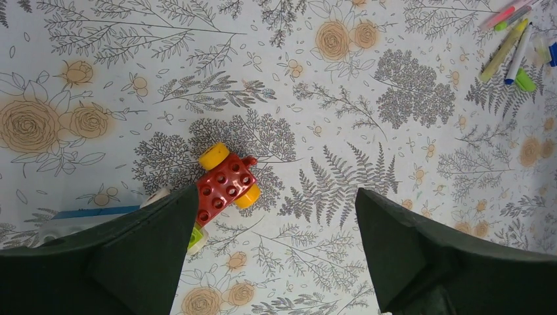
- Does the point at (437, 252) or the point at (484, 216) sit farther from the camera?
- The point at (484, 216).
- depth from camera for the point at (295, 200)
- 30.4 cm.
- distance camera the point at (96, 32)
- 22.4 cm.
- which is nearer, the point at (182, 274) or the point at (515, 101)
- The point at (182, 274).
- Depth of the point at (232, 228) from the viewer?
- 28.5 cm.
